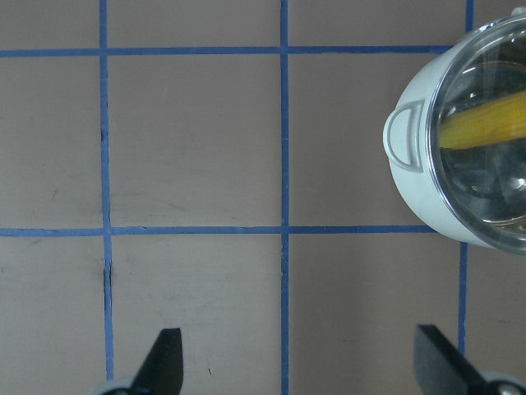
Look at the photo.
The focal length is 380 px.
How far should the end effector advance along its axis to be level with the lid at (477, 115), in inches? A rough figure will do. 11
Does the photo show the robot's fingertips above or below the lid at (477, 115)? below
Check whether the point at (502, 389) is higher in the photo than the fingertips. no
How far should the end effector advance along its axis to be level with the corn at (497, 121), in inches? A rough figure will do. 11
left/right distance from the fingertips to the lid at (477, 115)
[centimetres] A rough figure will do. 22 to the right
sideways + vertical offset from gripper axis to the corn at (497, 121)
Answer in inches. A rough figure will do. 10 to the right, 5 up
